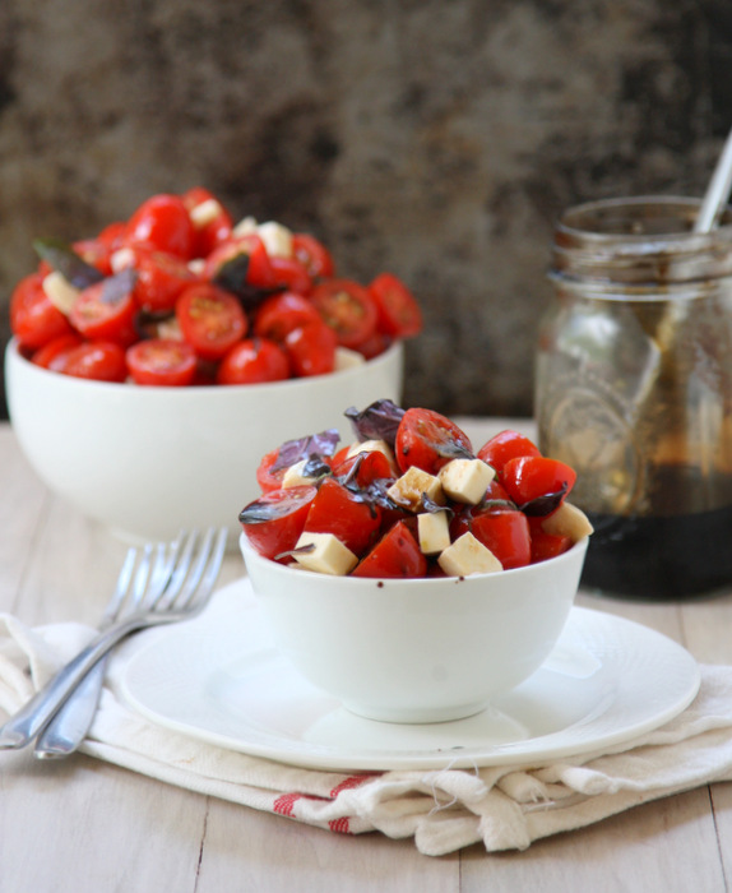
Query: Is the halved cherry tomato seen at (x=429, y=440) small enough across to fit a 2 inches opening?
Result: Yes.
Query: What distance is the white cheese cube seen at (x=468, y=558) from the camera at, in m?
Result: Around 0.556 meters.
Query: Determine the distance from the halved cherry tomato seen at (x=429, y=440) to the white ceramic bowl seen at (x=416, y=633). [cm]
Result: Around 6.4 centimeters.
